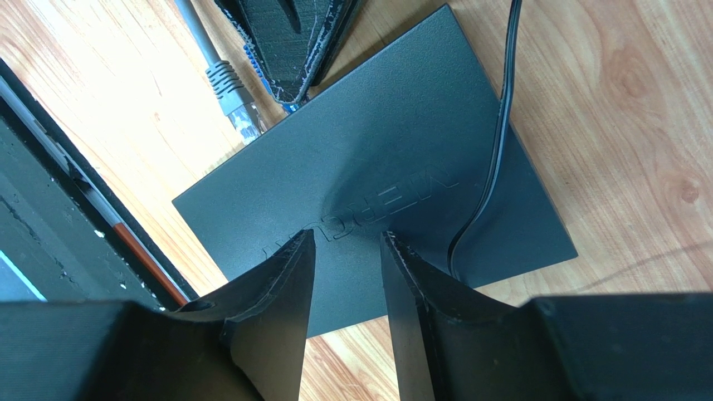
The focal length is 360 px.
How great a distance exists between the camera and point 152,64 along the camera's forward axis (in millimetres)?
188

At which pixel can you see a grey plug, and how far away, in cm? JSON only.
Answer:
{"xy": [227, 83], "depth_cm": 16.6}

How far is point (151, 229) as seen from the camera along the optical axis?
23.8 cm

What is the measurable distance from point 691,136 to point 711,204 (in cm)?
2.8

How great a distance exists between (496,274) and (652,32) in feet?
0.325

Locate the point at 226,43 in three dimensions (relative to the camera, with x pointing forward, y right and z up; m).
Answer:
(0.170, -0.060, 0.074)

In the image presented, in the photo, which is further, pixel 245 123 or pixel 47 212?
pixel 47 212

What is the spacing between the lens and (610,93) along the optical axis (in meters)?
0.128

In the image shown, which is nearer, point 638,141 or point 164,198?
point 638,141

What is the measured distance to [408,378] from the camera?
0.296ft

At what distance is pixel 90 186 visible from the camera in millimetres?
267

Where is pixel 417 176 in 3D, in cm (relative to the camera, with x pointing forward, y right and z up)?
(14.0, 2.5, 0.9)

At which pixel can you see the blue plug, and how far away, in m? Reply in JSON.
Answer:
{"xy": [291, 108], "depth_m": 0.154}

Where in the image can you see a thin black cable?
(493, 166)

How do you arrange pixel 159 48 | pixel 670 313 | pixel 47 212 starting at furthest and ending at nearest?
pixel 47 212 → pixel 159 48 → pixel 670 313

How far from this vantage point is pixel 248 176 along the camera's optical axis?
162 millimetres

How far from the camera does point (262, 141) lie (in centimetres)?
15.4

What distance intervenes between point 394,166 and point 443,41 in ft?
0.156

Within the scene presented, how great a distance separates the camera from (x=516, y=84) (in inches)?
5.38

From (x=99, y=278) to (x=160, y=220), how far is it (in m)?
0.094
